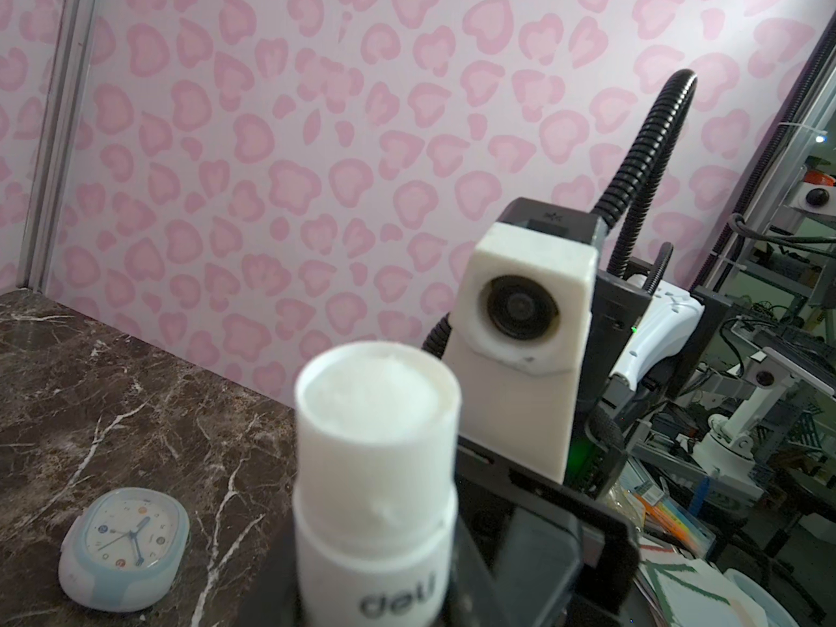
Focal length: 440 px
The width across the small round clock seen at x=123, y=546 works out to 0.099m.
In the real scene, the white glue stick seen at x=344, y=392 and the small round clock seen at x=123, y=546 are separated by 0.451m, point to point.
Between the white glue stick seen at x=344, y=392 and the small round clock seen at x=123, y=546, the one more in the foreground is the white glue stick.
